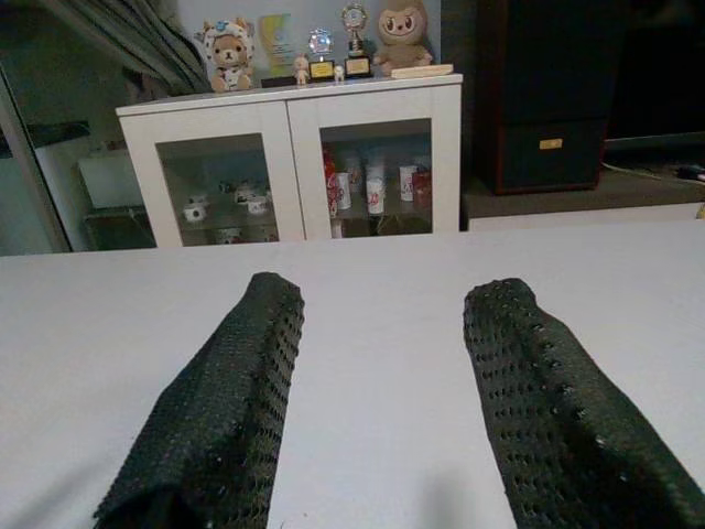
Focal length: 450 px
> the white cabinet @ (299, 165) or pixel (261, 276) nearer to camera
Of pixel (261, 276) and the white cabinet @ (299, 165), the one nearer the lens is pixel (261, 276).
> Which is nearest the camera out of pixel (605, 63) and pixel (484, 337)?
Depth-wise, of pixel (605, 63) and pixel (484, 337), the nearer is pixel (484, 337).
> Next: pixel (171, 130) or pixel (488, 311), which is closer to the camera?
Between pixel (171, 130) and pixel (488, 311), the one more in the foreground is pixel (488, 311).
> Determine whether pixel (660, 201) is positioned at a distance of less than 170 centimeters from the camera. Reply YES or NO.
YES
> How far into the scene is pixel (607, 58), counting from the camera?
The photo places pixel (607, 58) at a depth of 89.1 centimeters.
